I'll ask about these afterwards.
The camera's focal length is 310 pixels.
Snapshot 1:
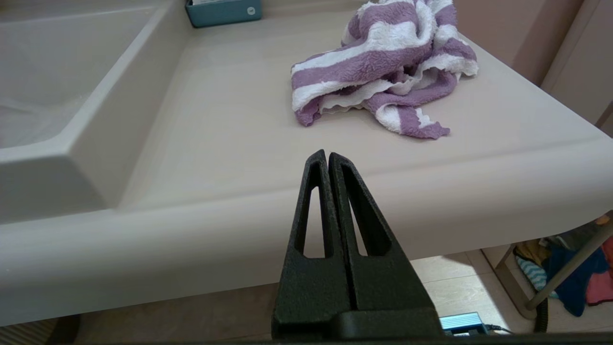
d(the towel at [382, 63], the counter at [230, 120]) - 145 mm
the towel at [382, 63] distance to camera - 258 mm
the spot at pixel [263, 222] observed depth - 208 mm
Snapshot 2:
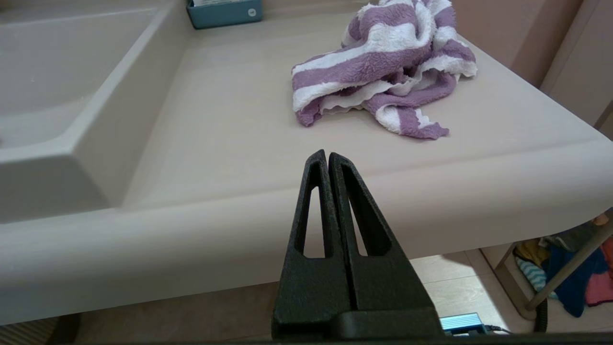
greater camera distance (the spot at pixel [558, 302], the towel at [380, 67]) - the spot at pixel [558, 302]
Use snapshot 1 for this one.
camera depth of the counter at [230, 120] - 288 mm
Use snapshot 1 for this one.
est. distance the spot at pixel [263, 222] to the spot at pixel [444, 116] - 183 mm
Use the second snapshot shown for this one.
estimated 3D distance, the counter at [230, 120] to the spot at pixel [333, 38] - 194 mm
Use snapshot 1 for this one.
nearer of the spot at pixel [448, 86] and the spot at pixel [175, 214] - the spot at pixel [175, 214]
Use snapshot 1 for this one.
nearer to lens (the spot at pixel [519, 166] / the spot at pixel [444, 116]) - the spot at pixel [519, 166]
